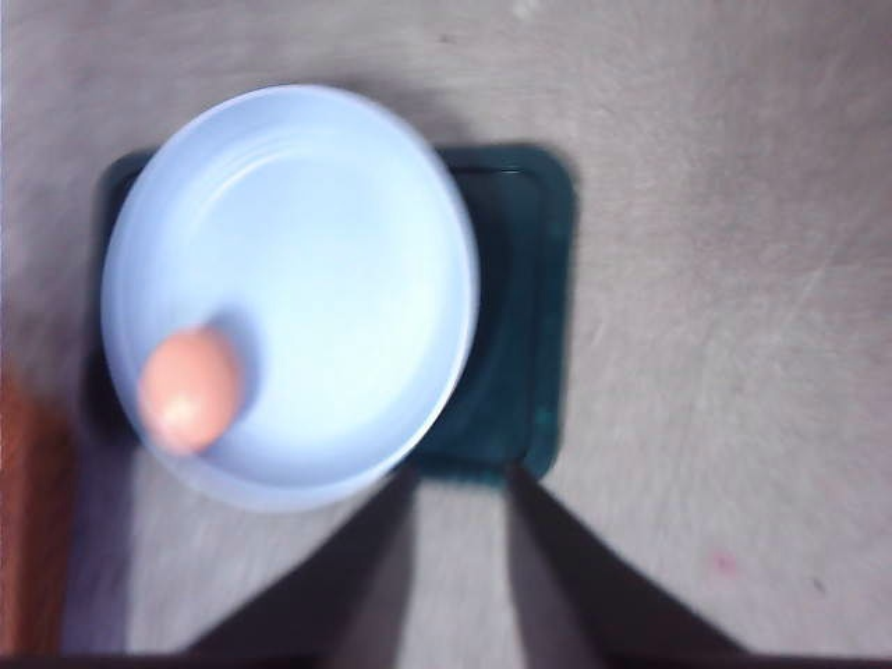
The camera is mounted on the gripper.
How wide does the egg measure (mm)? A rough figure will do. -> 58 millimeters.
